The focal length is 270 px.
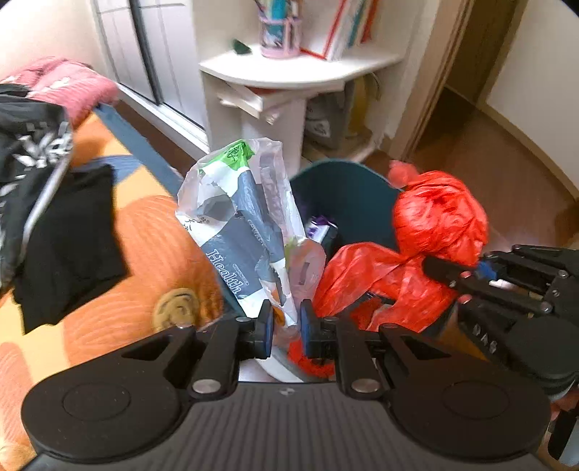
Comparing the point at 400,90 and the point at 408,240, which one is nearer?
the point at 408,240

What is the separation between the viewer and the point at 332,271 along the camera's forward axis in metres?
0.22

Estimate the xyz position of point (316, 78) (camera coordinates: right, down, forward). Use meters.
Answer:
(0.060, -0.336, 0.481)

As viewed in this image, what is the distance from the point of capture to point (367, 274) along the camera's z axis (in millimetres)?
209

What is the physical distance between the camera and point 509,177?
99.4 centimetres

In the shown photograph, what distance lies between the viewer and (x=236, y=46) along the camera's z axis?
20.33 inches

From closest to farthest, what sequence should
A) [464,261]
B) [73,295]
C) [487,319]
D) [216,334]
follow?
1. [216,334]
2. [487,319]
3. [464,261]
4. [73,295]

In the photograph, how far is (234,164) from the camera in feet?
0.43

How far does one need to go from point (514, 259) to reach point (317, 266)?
150mm

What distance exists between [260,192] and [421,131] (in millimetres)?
972

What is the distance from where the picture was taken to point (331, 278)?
21.5 centimetres

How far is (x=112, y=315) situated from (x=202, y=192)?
0.24m

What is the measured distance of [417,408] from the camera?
1.86 inches

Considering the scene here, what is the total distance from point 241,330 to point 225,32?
0.66 m

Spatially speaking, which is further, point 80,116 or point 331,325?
point 80,116

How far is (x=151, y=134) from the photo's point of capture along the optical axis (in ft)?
3.25

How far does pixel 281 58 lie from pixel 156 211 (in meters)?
0.45

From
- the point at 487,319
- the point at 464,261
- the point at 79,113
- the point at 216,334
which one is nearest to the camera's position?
the point at 216,334

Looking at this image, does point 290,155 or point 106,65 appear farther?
point 106,65

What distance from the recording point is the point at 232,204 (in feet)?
0.44

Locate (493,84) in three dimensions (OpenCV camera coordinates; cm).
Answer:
(132.9, -101.4, 113.9)

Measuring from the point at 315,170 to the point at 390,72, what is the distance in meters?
0.66

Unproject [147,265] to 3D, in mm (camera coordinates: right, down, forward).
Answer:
(-169, 28, 298)
